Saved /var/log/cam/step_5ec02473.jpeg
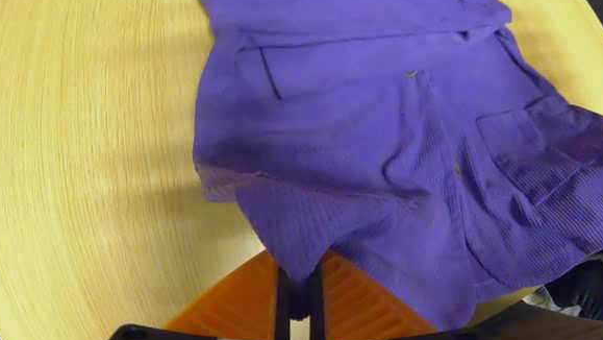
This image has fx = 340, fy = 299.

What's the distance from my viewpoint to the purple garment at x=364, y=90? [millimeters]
I'd say 326 millimeters.
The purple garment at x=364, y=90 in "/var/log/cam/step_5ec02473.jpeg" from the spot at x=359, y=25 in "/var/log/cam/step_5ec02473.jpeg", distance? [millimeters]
About 91 millimeters apart.
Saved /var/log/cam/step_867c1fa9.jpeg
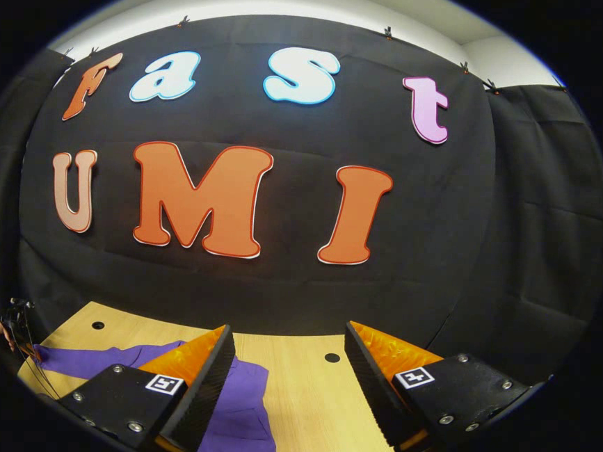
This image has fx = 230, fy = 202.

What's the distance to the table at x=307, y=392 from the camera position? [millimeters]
I'd say 461 millimeters.
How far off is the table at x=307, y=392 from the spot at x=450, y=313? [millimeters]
Roughly 687 millimeters.
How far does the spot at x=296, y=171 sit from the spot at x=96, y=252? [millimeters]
It comes to 670 millimeters.
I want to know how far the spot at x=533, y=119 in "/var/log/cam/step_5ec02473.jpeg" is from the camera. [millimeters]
Depth: 332 millimeters.
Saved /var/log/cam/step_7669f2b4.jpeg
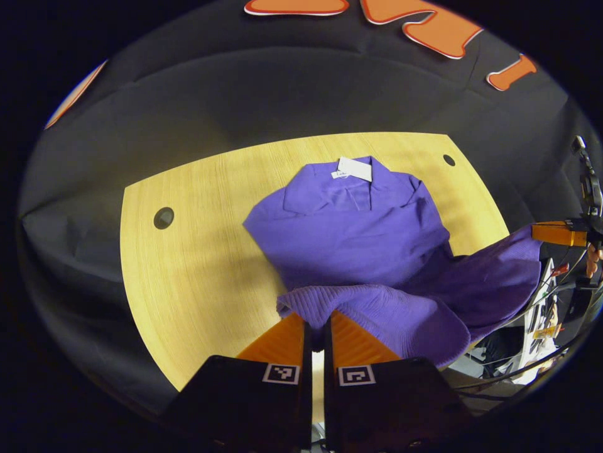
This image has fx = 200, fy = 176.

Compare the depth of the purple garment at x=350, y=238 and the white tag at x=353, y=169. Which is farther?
I'd go with the white tag.
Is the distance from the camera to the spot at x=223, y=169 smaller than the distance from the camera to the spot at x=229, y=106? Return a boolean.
false
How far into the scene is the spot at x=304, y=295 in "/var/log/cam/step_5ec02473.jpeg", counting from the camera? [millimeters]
Around 119 millimeters.
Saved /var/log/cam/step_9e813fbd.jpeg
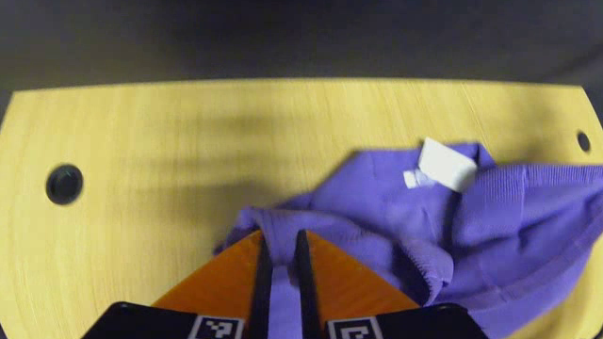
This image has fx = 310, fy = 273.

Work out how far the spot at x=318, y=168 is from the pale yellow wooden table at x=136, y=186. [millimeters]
~207 millimeters
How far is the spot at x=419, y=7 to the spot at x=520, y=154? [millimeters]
Somewhere around 343 millimeters.
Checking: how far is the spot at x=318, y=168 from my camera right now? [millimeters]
Around 343 millimeters.
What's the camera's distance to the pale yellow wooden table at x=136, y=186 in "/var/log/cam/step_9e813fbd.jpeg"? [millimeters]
Close to 301 millimeters.
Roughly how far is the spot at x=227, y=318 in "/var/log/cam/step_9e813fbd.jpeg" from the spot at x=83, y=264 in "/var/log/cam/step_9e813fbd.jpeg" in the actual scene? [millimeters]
The distance is about 299 millimeters.
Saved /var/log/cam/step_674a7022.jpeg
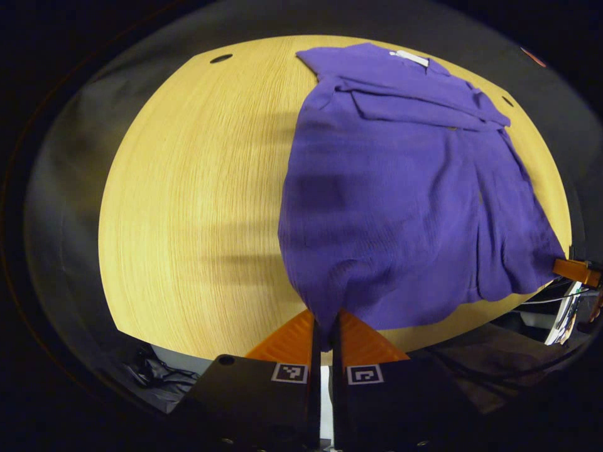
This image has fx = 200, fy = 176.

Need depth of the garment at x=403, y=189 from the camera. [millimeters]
It's roughly 173 millimeters from the lens.
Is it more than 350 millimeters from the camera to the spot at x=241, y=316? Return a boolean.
false
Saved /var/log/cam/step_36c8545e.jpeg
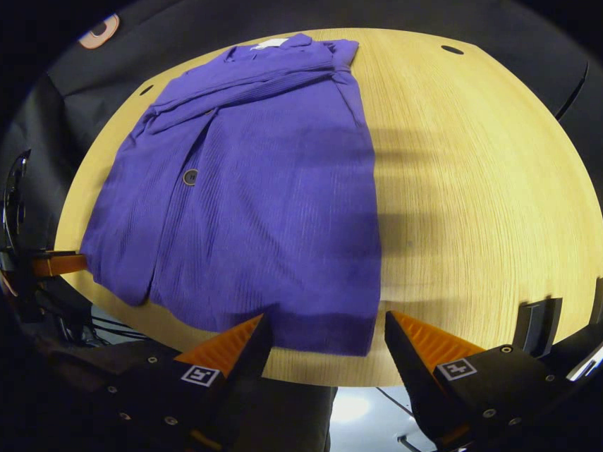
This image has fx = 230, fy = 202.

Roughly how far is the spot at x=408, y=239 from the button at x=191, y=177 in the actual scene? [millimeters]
That's roughly 209 millimeters.
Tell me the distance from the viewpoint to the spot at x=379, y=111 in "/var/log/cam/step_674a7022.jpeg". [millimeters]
Around 184 millimeters.
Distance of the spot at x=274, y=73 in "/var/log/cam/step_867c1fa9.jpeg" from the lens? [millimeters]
Looks like 438 millimeters.
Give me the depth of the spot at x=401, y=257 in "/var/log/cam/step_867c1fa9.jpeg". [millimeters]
639 millimeters.
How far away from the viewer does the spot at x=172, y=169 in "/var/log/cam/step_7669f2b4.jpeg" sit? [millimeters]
Depth: 451 millimeters.
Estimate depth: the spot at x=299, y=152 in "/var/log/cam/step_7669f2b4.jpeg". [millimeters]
Looks like 491 millimeters.
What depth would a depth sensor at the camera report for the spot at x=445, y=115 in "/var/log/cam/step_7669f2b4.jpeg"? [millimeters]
Somewhere near 440 millimeters.
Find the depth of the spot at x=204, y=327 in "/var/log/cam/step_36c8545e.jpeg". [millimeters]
163 millimeters.
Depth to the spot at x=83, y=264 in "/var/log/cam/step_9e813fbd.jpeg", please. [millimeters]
261 millimeters from the camera.
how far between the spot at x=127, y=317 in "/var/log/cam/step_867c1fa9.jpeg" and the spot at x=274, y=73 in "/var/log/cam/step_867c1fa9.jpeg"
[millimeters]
Around 1014 millimeters, point to point.
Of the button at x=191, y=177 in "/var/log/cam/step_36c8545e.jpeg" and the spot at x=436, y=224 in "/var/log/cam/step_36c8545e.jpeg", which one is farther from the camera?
The button at x=191, y=177 in "/var/log/cam/step_36c8545e.jpeg" is the more distant one.
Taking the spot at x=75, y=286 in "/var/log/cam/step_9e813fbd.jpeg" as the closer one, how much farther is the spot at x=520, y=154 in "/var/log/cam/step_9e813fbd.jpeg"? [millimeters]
The spot at x=520, y=154 in "/var/log/cam/step_9e813fbd.jpeg" is 154 millimeters farther back.
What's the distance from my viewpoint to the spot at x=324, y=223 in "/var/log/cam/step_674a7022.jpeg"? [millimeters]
168 millimeters.
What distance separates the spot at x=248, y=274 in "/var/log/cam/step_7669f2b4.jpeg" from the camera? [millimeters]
The camera is 373 millimeters from the spot at x=248, y=274 in "/var/log/cam/step_7669f2b4.jpeg".
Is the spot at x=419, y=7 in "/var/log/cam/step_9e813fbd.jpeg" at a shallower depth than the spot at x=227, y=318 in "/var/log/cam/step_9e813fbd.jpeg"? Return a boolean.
false
